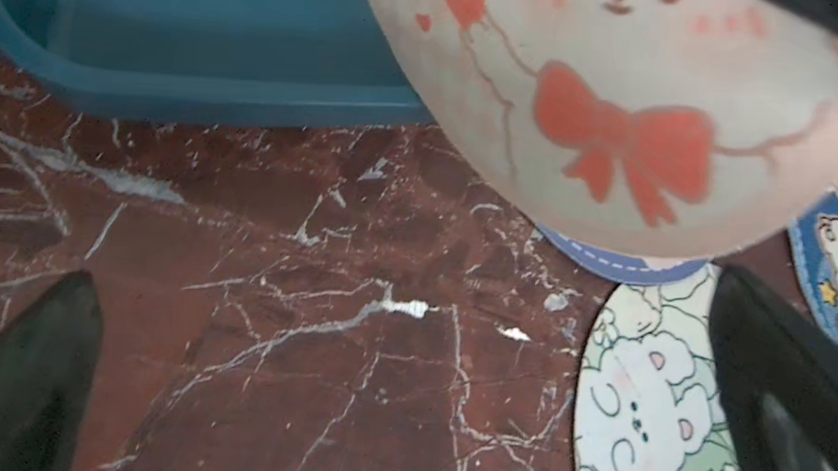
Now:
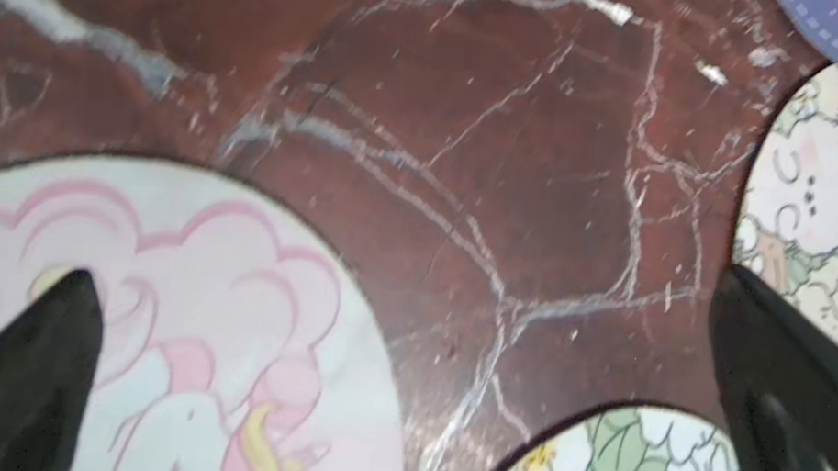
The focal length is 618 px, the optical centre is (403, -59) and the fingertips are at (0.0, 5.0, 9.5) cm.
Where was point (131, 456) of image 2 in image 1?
out of view
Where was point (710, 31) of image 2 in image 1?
[503, 294]
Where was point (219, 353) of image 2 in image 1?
out of view
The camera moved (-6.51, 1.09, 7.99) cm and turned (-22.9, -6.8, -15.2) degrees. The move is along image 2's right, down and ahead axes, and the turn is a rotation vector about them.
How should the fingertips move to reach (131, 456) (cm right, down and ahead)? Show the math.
Same point in image 1: out of view, so can't triangulate
Depth ≈ 15.9 cm
Right of the camera ≈ -7.0 cm
Down from the camera ≈ 12.5 cm
Offset = (right, down, depth) - fingertips = (-7.0, 12.5, 15.9) - (0.0, 5.0, 9.5) = (-7.0, 7.5, 6.4) cm
Would the fingertips close on that exact spot? no
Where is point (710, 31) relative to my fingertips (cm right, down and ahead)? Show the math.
Same point in image 1: (503, 294)
Lens distortion: small
Corrected for the turn = (503, 294) rotated by (22.9, 6.8, 15.2) degrees = (506, 41)
Disparity in x = 506 - 710 = -204 px
Pixels from centre = 506 - 403 = 103 px
Depth = (focal length × move right - pixels from centre × move ahead) / disparity = (618 × (-6.51) - 103 × 7.99) / (-204) = (-4023.18 - 822.97) / (-204) = -4846.15 / (-204) = 23.8 cm
Right of the camera ≈ 11.8 cm
Down from the camera ≈ 3.2 cm
Offset = (right, down, depth) - fingertips = (11.8, 3.2, 23.8) - (0.0, 5.0, 9.5) = (11.8, -1.8, 14.3) cm
Would the fingertips close on that exact spot? no
